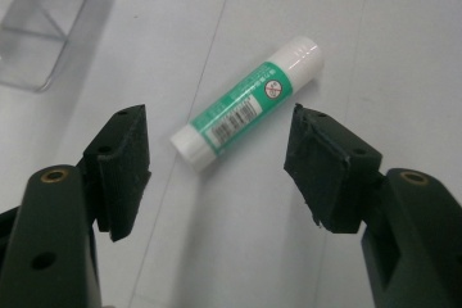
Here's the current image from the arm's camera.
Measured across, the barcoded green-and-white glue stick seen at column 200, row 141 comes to 2.2 centimetres.
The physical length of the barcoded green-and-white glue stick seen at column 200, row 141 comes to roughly 9.4 centimetres.
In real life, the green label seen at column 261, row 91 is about 5.6 centimetres long.
